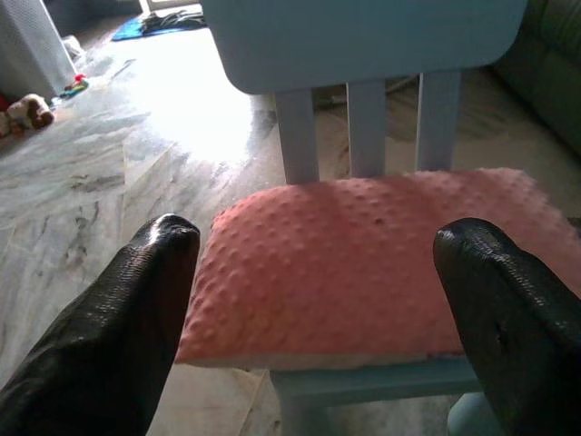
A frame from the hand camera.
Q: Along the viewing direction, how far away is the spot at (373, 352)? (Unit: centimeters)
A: 33.2 centimeters
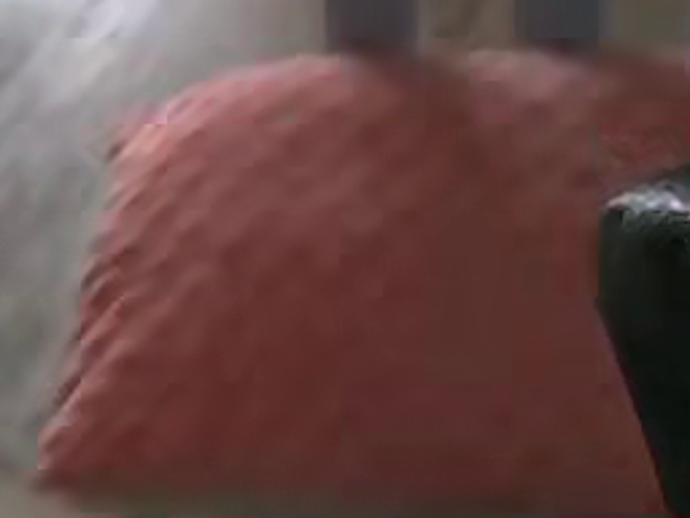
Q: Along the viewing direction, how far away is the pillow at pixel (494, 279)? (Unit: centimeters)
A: 42.7 centimeters
